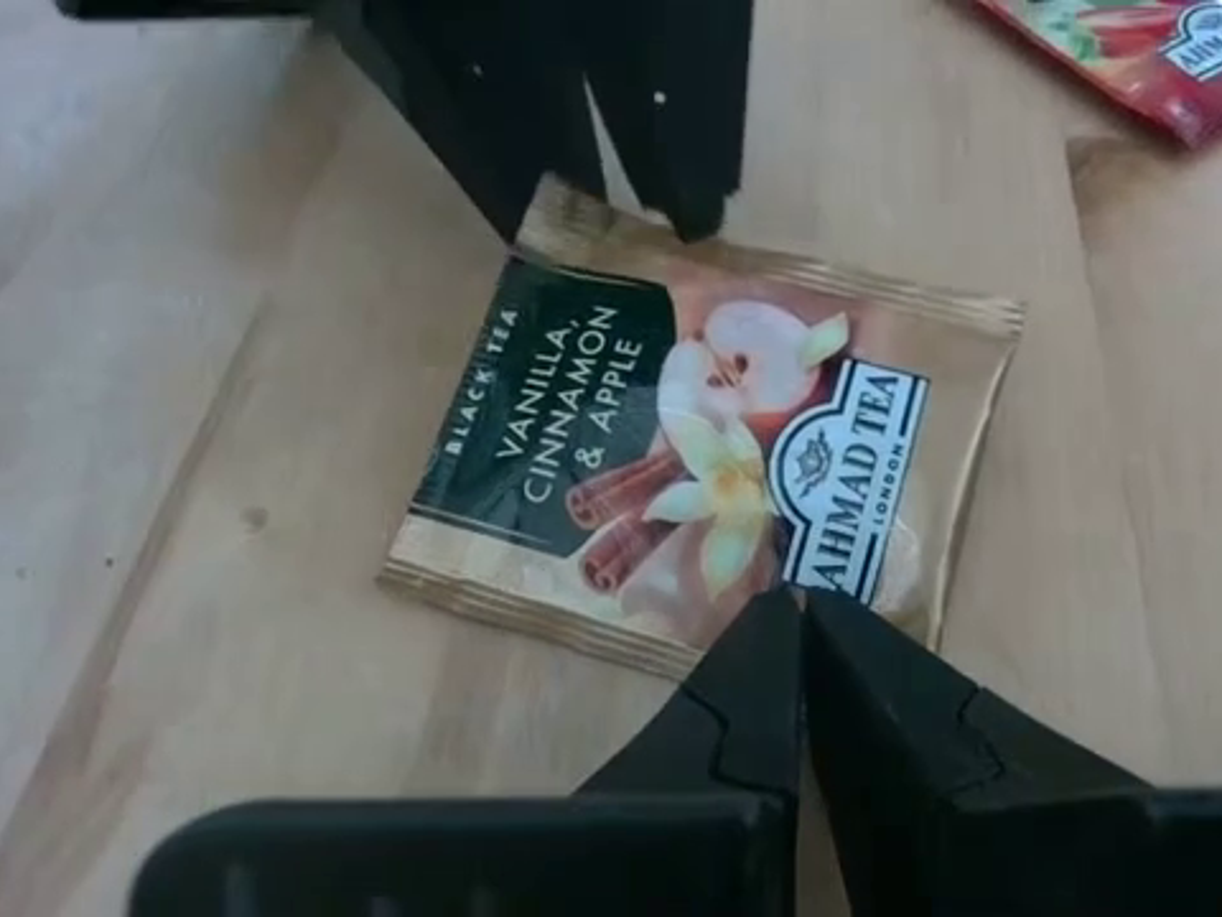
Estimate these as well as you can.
Planning a pinch grasp: is the dark label near (543, 383) narrower than the 20 mm finger gap? Yes or no?

No

The dark label near (543, 383) — depth? Answer in a sentence.

The dark label near (543, 383) sits about 125 mm away.

what depth is the tea packet near (686, 436) at
Tell me briefly.

Roughly 121 mm.

